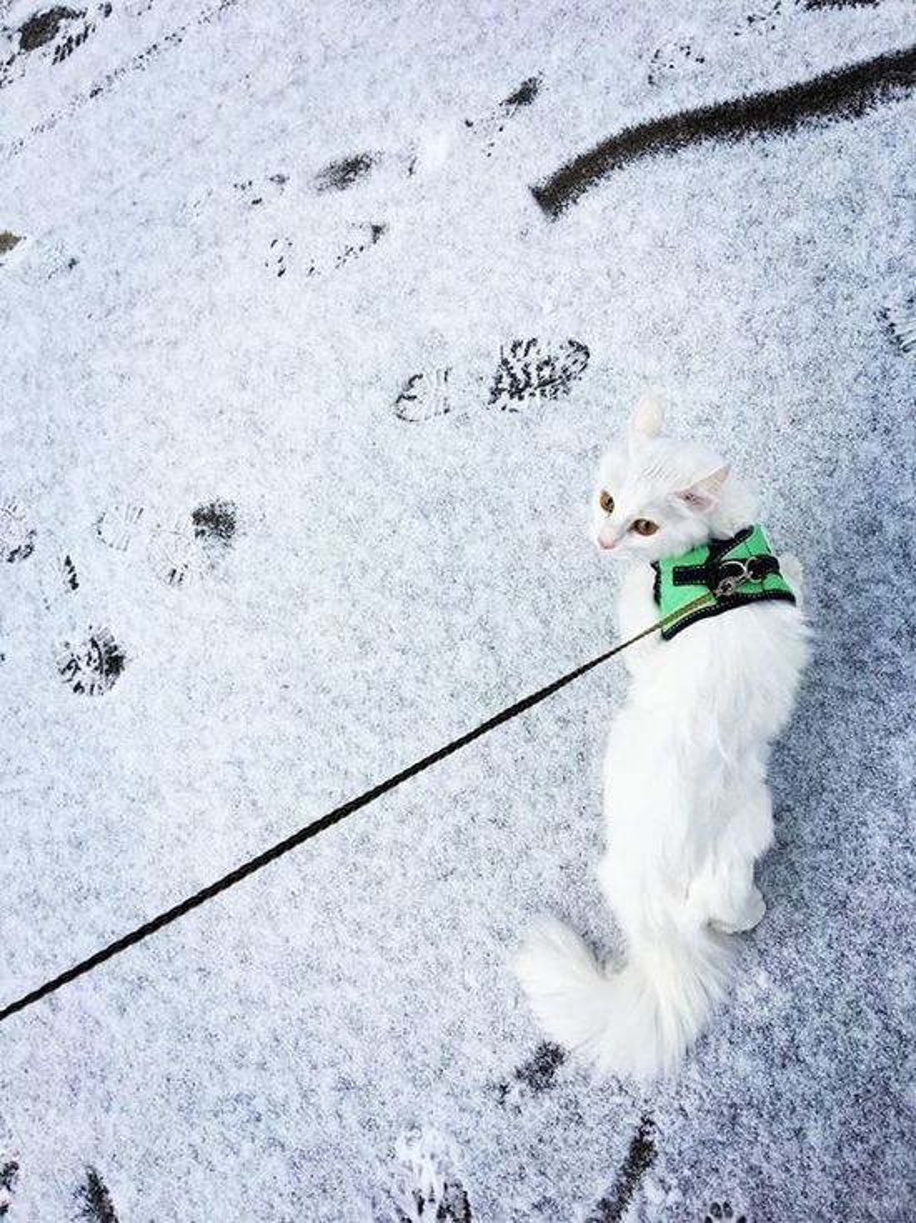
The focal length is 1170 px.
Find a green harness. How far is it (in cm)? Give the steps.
Pixel: (718, 579)
Opposite edges: (655, 600), (776, 560)
Size in the image = √((776 - 655)² + (600 - 560)²) = 127 px
Physical size ≈ 12.2 cm
Depth = focal length × physical size / size in the image = 1170 × 12.2 / 127 = 112.4 cm
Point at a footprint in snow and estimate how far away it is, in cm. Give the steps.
Pixel: (500, 387)
Opposite edges: (393, 405), (590, 359)
Size in the image = √((590 - 393)² + (405 - 359)²) = 202 px
Physical size ≈ 25.6 cm
Depth = focal length × physical size / size in the image = 1170 × 25.6 / 202 = 148.3 cm
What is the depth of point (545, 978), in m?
1.22
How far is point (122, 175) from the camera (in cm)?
169.4
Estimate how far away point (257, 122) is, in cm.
165.2
